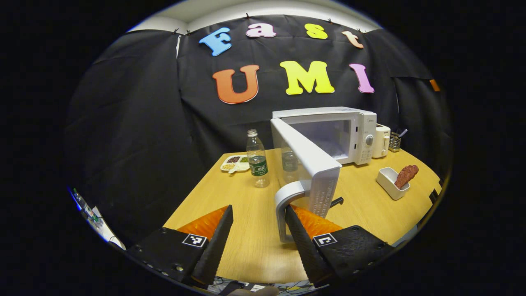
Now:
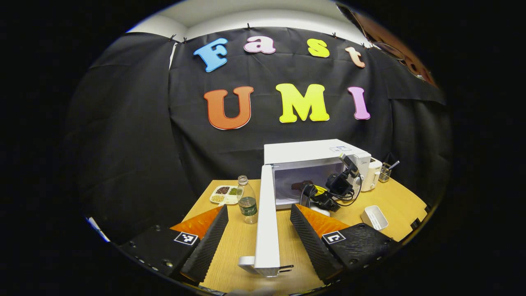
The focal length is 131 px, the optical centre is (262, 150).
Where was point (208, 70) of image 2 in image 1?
[214, 54]
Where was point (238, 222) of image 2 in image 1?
[249, 187]
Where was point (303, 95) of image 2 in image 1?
[307, 70]
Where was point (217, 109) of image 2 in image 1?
[226, 86]
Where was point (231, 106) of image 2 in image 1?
[239, 83]
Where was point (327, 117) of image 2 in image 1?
[332, 90]
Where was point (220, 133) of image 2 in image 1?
[229, 107]
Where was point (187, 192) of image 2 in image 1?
[198, 169]
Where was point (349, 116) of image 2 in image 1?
[354, 89]
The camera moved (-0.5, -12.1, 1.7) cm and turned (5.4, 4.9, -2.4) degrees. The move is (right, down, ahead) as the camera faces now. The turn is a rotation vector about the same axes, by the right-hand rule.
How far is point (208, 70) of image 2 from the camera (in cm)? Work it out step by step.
Same point in image 1: (214, 54)
Lens distortion: too large to triangulate
Estimated depth ≈ 65.8 cm
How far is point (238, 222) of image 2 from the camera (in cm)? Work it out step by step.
Same point in image 1: (249, 187)
Lens distortion: too large to triangulate
Estimated depth ≈ 41.7 cm
